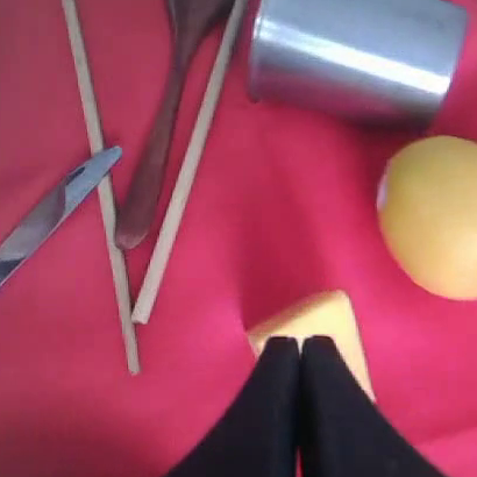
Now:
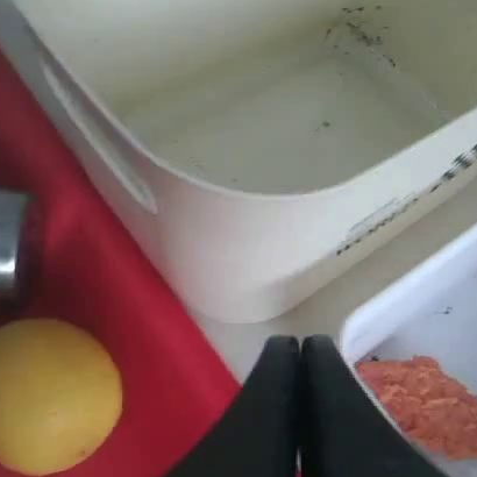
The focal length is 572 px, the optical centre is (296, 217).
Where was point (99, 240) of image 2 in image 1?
out of view
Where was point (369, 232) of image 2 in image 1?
out of view
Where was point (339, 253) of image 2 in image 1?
out of view
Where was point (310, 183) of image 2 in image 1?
out of view
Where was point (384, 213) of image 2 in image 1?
out of view
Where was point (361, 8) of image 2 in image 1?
out of view
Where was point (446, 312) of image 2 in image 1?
out of view
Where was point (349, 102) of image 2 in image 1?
out of view
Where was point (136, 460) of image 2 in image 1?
out of view
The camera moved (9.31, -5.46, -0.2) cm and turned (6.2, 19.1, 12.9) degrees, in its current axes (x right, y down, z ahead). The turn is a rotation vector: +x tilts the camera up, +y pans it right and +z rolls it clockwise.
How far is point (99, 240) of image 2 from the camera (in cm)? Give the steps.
In image 1: out of view, so can't triangulate
Depth by eye: about 29.6 cm
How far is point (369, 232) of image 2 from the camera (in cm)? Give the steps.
In image 1: out of view, so can't triangulate
Depth by eye: about 26.6 cm
